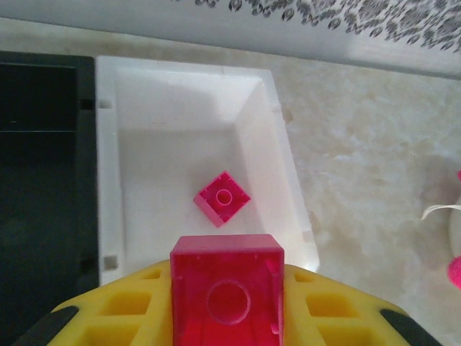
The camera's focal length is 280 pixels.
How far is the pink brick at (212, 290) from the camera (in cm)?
7.3
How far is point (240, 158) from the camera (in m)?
0.27
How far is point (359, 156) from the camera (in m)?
0.31
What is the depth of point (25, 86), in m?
0.17
